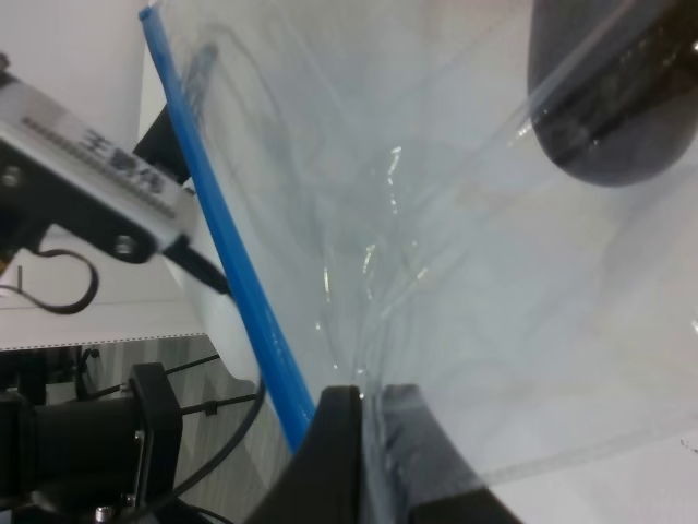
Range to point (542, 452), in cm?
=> around 27.0 cm
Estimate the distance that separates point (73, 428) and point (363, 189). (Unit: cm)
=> around 37.5 cm
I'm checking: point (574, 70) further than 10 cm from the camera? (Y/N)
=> Y
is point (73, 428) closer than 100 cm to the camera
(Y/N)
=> Y
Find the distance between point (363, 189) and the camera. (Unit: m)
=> around 0.376 m
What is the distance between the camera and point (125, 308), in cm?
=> around 163.9 cm
